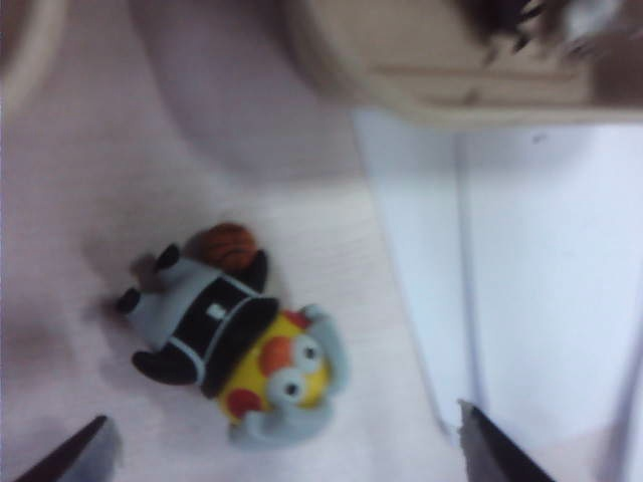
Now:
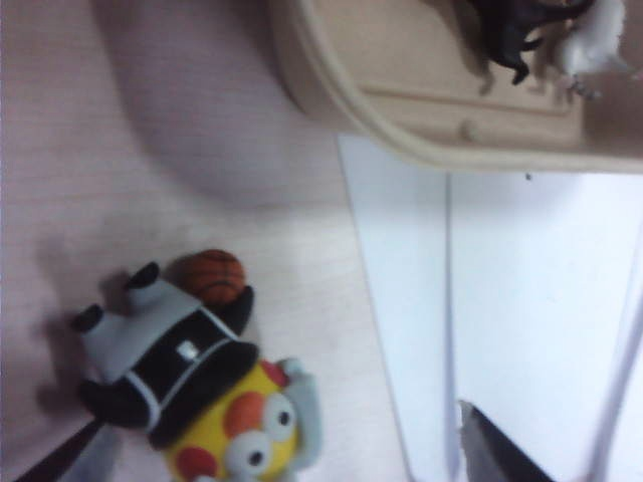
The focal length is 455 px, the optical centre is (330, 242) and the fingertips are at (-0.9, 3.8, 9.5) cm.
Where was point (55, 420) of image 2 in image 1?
[117, 389]
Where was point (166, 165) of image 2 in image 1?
[197, 146]
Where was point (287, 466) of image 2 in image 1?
[321, 392]
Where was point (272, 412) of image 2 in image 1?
[299, 350]
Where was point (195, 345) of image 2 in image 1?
[222, 306]
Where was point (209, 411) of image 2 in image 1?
[245, 358]
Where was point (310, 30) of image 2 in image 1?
[313, 20]
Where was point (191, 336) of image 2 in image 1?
[217, 299]
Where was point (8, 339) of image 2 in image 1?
[60, 328]
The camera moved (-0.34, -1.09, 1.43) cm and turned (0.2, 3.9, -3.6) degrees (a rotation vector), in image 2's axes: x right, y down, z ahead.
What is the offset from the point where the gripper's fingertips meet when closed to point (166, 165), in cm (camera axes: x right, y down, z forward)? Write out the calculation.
In image 1: (197, 146)
Lens distortion: small
Without the rotation = (197, 146) rotated by (-0.2, -3.9, 3.6) degrees = (169, 136)
Disparity in y = 136 − 165 = -29 px
Pixels from centre = 136 − 242 = -106 px
Depth = (focal length × move down − pixels from centre × move ahead) ÷ disparity = (455 × (-1.09) − (-106) × 1.43) ÷ (-29) = (-495.95 − (-151.58)) ÷ (-29) = -344.37 ÷ (-29) = 11.9 cm
Right of the camera = (x − centre x) × depth ÷ focal length = (166 − 330) × 11.9 ÷ 455 = -4.3 cm
Down from the camera = (y − centre y) × depth ÷ focal length = (165 − 242) × 11.9 ÷ 455 = -2.0 cm
From the fingertips = (right, down, depth) − fingertips = (-4.3, -2.0, 11.9) − (-0.9, 3.8, 9.5) = (-3.4, -5.8, 2.4) cm
Is that point where the fingertips would close? no
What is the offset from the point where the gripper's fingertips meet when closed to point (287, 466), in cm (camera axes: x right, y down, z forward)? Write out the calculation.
In image 1: (321, 392)
Lens distortion: small
Without the rotation = (321, 392) rotated by (-0.2, -3.9, 3.6) degrees = (280, 393)
Disparity in y = 393 − 466 = -73 px
Pixels from centre = 393 − 242 = 151 px
Depth = (focal length × move down − pixels from centre × move ahead) ÷ disparity = (455 × (-1.09) − 151 × 1.43) ÷ (-73) = (-495.95 − 215.93) ÷ (-73) = -711.88 ÷ (-73) = 9.8 cm
Right of the camera = (x − centre x) × depth ÷ focal length = (287 − 330) × 9.8 ÷ 455 = -0.9 cm
Down from the camera = (y − centre y) × depth ÷ focal length = (466 − 242) × 9.8 ÷ 455 = 4.8 cm
From the fingertips = (right, down, depth) − fingertips = (-0.9, 4.8, 9.8) − (-0.9, 3.8, 9.5) = (0.0, 1.0, 0.3) cm
Is that point where the fingertips would close? yes
